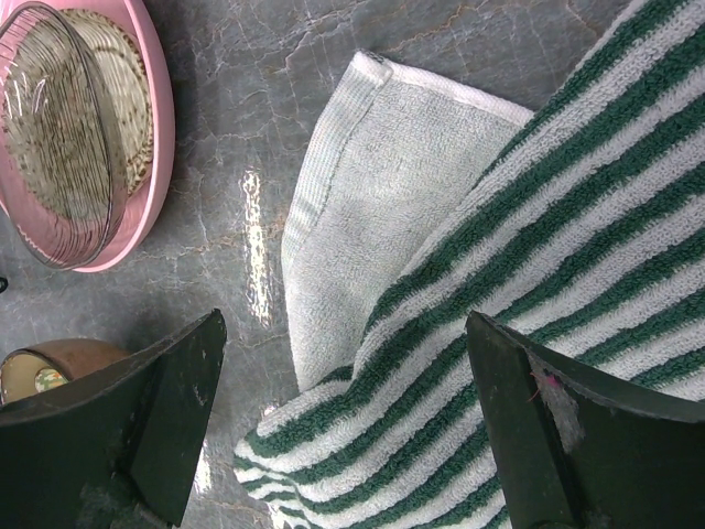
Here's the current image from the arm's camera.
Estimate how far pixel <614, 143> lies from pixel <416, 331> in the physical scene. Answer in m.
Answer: 0.090 metres.
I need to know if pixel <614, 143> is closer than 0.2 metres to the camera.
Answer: Yes.
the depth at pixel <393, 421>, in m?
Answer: 0.158 metres.
